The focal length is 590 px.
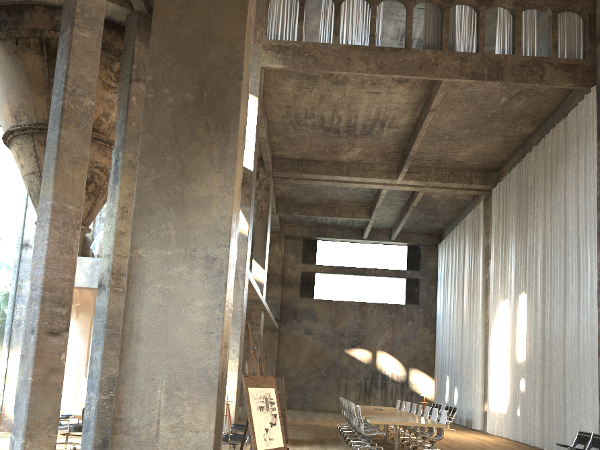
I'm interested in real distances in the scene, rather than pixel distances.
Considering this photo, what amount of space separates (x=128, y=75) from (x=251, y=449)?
17.4 feet

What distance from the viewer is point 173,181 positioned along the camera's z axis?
22.0 feet

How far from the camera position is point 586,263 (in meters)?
13.5

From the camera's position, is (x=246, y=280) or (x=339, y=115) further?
(x=339, y=115)

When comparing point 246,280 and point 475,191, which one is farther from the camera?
point 475,191

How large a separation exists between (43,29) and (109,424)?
545cm

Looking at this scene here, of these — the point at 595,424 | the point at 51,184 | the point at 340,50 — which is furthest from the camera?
the point at 340,50

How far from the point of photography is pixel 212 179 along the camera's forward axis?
6.70 m

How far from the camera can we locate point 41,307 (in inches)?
220

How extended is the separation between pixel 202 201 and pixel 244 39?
1.96m

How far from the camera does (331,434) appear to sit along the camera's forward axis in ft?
53.0

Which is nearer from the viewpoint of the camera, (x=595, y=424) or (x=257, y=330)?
(x=595, y=424)

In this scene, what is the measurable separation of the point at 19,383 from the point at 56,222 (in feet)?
5.20

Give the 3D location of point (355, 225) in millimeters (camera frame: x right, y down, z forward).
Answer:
(2808, 50, 30088)

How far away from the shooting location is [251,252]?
30321 millimetres

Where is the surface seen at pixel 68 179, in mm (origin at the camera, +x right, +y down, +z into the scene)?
(-2285, -433, 6003)

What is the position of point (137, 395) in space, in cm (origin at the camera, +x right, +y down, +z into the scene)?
(-172, 179, 610)

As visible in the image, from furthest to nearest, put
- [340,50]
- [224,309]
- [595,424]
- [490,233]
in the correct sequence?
1. [490,233]
2. [340,50]
3. [595,424]
4. [224,309]

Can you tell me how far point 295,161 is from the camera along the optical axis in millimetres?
21806

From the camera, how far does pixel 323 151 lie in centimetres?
2098

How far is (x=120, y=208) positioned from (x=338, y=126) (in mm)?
12034

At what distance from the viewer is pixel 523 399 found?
16.3 m

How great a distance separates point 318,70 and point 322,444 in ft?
29.2
